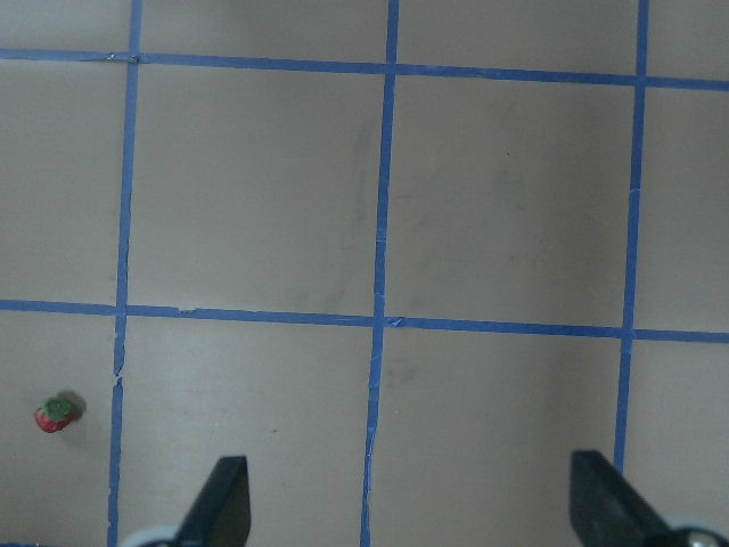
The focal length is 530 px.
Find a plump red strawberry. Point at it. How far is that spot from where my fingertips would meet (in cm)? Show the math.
Where the fingertips would meet: at (406, 465), depth ≈ 16.0 cm
Plump red strawberry: at (57, 413), depth ≈ 48.1 cm
Forward = object depth - fingertip depth = 48.1 - 16.0 = 32.1 cm
Right of the fingertips ≈ -29.4 cm
Down from the fingertips ≈ 6.8 cm
Total distance = √(forward² + right² + down²) = √(32.1² + (-29.4)² + 6.8²) = 44.1 cm
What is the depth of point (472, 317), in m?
0.503
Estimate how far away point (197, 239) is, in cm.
50.1
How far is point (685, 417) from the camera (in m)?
0.505
